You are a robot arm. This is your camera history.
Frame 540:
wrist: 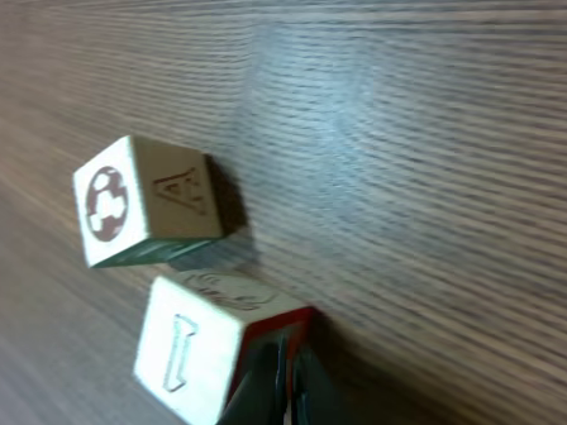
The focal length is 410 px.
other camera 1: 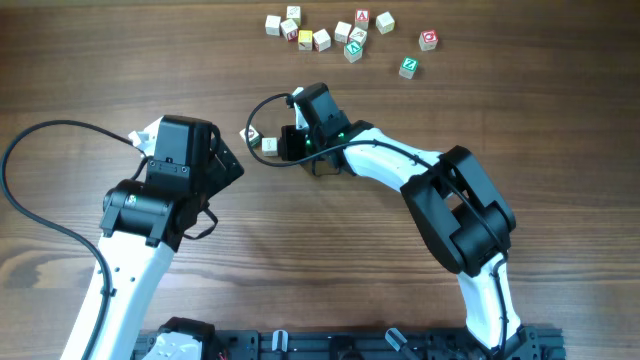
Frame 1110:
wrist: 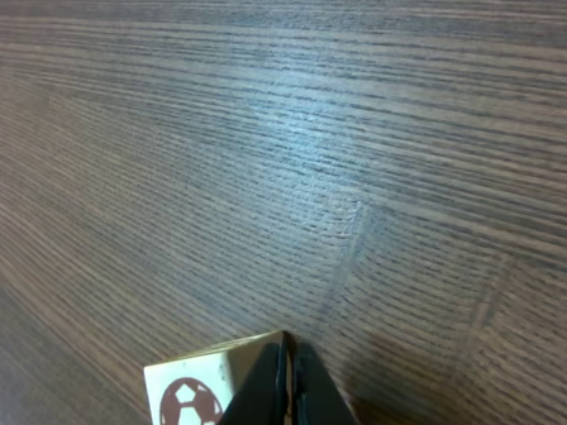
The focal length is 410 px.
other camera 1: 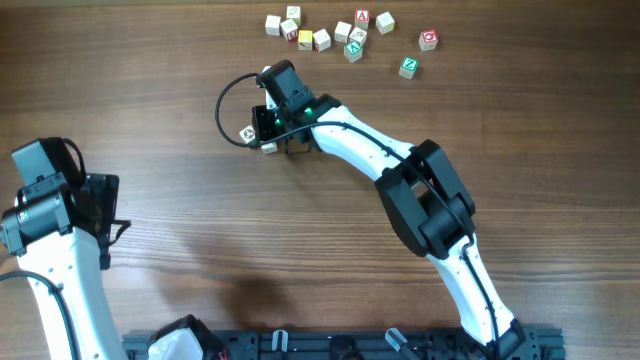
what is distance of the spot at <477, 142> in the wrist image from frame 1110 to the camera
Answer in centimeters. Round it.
It's about 10 cm away.
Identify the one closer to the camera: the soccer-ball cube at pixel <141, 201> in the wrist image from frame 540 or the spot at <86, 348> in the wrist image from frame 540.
The soccer-ball cube at pixel <141, 201> in the wrist image from frame 540, I think.
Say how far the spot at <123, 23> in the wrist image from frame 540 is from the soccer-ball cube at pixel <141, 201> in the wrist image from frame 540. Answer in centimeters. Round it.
About 10 cm, straight-line.
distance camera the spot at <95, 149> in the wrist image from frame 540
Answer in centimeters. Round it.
The spot at <95, 149> in the wrist image from frame 540 sits about 18 cm away.
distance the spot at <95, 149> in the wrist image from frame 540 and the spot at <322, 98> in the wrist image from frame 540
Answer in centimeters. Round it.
I get 11 cm.
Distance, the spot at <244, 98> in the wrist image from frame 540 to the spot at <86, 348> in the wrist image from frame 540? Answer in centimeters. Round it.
The distance is about 12 cm.
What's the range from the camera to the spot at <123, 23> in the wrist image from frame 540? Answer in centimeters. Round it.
Roughly 17 cm.
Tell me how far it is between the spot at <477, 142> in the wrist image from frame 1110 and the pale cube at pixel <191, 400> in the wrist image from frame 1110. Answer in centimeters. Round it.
Close to 10 cm.
